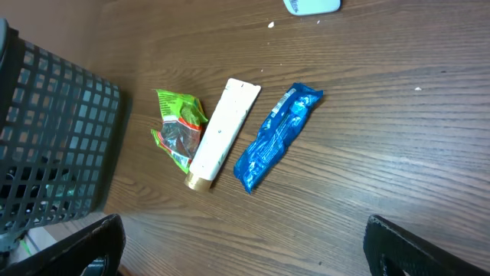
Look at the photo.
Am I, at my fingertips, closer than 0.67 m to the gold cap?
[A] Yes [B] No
[A] Yes
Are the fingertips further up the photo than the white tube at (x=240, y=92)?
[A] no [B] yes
[A] no
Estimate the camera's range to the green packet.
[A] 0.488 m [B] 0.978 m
[A] 0.488 m
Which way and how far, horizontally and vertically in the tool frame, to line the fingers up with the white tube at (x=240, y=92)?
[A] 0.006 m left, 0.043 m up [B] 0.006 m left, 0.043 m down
[B] 0.006 m left, 0.043 m down
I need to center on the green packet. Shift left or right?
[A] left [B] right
[A] left
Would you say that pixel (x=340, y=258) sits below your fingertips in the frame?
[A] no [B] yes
[B] yes
